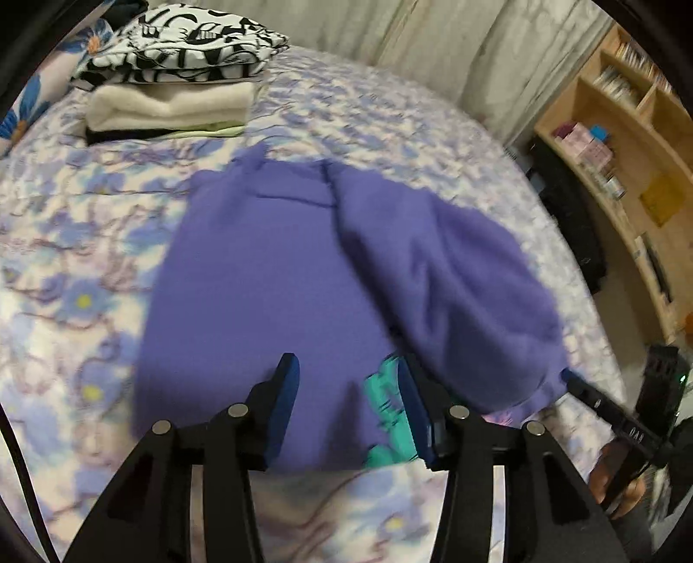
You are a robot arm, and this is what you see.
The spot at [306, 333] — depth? 17.1 cm
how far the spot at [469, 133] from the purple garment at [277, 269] 94.6 cm
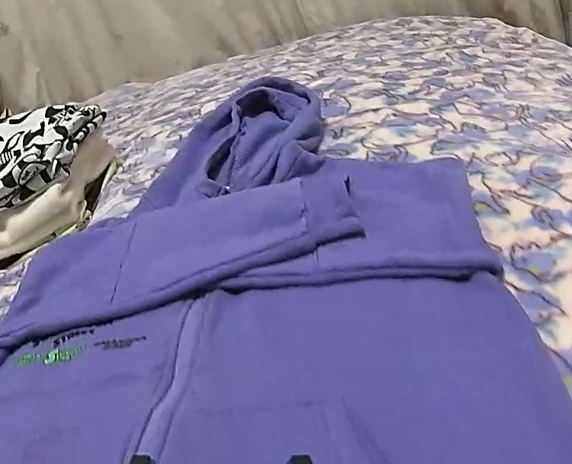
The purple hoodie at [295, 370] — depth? 28.5 cm
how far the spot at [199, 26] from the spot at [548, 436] 148.6 cm
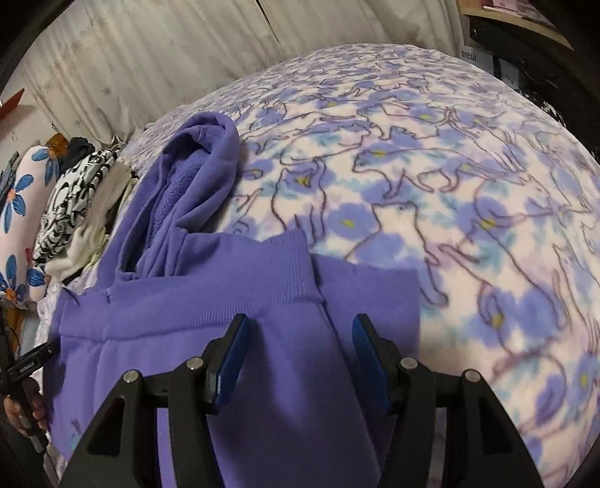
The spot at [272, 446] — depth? 8.8 cm
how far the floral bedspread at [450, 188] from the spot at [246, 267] 18.9 cm
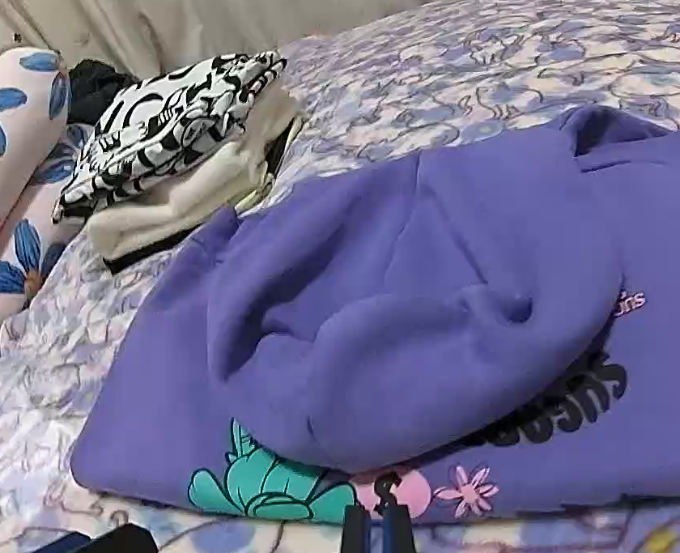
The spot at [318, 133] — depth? 64.6 cm
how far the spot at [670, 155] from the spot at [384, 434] 27.8 cm
